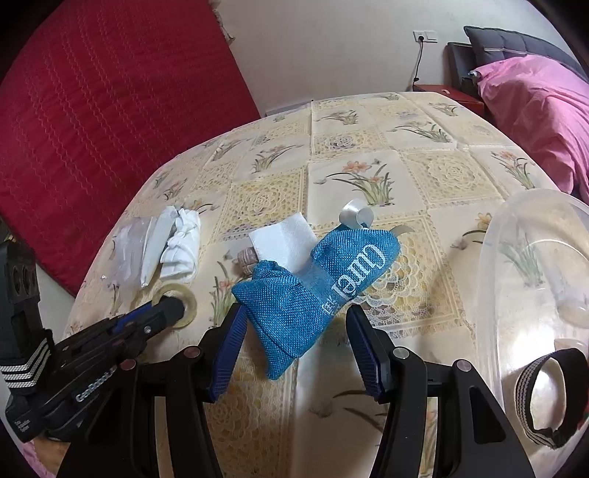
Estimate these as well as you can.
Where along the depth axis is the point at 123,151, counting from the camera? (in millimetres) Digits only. 573
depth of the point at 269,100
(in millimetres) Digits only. 1486
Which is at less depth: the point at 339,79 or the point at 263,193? point at 263,193
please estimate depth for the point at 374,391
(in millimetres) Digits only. 66
